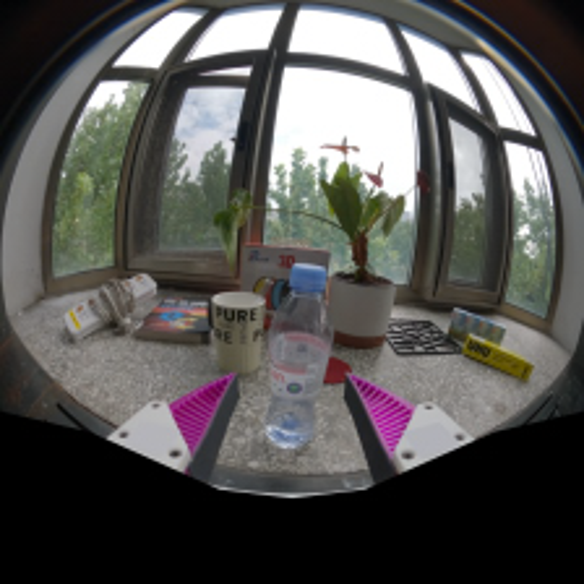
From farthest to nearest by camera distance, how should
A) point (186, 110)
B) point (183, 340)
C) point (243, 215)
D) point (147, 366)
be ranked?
point (186, 110), point (243, 215), point (183, 340), point (147, 366)

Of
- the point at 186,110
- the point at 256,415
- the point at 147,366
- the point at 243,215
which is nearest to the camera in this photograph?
the point at 256,415

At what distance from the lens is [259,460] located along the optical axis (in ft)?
0.68

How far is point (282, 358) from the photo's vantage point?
188 mm

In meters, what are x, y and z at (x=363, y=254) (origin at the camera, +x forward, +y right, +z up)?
(0.523, 0.170, 0.089)

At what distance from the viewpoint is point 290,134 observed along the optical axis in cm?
75.1

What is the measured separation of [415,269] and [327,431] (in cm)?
82.3

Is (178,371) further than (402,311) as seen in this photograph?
No

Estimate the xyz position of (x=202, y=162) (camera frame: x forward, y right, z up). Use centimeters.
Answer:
(74.9, -35.8, 50.9)

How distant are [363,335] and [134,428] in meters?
0.49

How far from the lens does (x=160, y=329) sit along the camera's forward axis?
446 millimetres

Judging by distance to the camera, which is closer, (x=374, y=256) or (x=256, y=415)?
(x=256, y=415)

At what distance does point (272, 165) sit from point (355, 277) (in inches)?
22.48

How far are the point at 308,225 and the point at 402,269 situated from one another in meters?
0.45

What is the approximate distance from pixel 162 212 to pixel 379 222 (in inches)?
35.07

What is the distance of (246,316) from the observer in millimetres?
347

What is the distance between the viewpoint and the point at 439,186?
2.305 ft

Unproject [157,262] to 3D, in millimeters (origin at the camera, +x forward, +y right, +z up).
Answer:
(789, -536, 116)

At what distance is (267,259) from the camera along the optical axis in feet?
1.76

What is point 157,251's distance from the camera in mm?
838

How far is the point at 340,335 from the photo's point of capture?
517 mm

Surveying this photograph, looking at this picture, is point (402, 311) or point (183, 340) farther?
point (402, 311)

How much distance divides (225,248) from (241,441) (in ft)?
1.25
